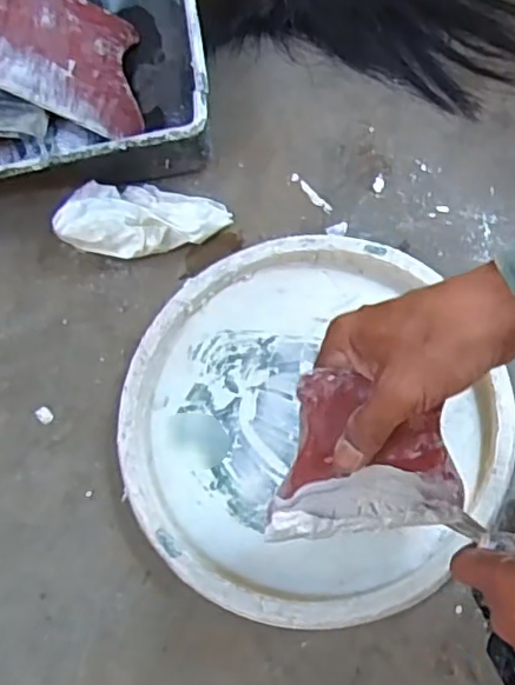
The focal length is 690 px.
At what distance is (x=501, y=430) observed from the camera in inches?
19.80

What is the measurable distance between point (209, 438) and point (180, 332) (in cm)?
9.1

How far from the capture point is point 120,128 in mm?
631

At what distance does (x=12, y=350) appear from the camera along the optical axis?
0.59 metres

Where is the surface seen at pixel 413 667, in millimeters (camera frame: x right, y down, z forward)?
(111, 232, 477)

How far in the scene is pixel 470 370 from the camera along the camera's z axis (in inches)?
12.99

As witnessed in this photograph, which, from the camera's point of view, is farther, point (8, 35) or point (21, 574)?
point (8, 35)

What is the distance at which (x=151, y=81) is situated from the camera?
654 mm

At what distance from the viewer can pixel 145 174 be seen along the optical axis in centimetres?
62.1

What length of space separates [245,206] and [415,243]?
151 mm

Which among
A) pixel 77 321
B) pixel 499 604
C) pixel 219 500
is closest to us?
pixel 499 604

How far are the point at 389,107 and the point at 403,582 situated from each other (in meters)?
0.41

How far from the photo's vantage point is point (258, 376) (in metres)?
0.56

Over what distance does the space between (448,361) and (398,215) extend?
0.29 metres

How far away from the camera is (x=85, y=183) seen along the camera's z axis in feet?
2.02

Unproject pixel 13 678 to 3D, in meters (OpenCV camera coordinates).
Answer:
(-0.168, 0.237, 0.512)

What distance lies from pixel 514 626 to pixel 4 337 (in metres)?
0.45

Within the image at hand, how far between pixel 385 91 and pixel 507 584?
1.491ft

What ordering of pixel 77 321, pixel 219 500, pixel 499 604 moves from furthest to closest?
pixel 77 321 → pixel 219 500 → pixel 499 604

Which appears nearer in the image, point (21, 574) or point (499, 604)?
point (499, 604)

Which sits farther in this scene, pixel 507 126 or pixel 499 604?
pixel 507 126

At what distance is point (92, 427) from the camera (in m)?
0.57

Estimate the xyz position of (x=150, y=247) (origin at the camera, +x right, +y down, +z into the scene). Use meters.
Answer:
(-0.086, -0.078, 0.594)
